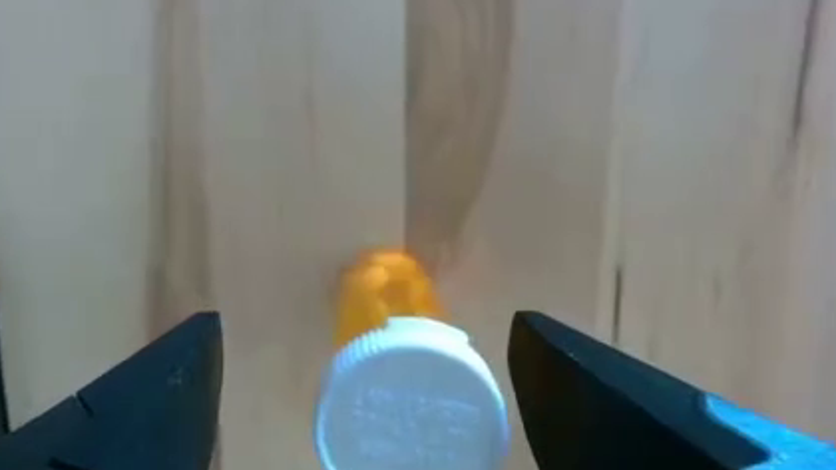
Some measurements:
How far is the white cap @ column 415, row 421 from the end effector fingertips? 2.7 cm
